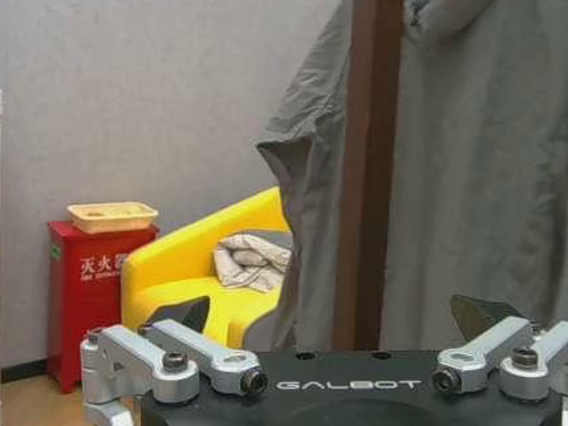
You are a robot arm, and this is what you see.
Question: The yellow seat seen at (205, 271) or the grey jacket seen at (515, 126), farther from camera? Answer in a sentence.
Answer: The farther one is the yellow seat.

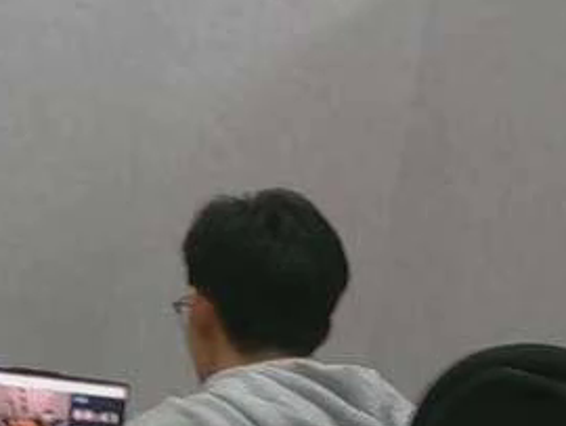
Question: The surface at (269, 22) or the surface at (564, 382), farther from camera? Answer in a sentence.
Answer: The farther one is the surface at (269, 22).

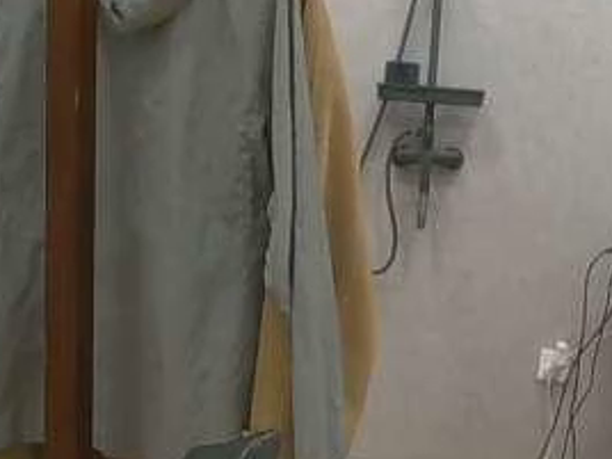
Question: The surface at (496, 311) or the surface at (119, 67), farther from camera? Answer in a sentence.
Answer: The farther one is the surface at (496, 311).

